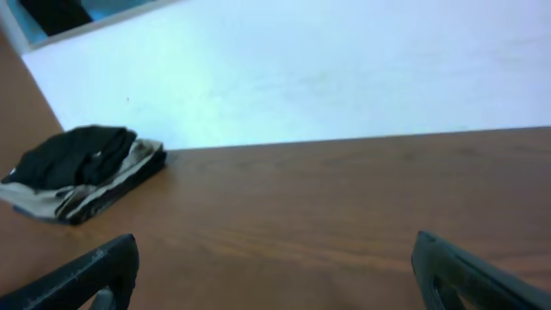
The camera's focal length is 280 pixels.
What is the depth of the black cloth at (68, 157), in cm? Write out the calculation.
True size ≈ 23.3 cm
Edges: (19, 163), (128, 151)
Size in the image = √((128 − 19)² + (163 − 151)²) = 110 px
Depth = focal length × true size / size in the image = 280 × 23.3 / 110 = 59.3 cm
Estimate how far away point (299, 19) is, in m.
0.53
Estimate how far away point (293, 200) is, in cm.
45.5
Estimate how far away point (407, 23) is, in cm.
47.1
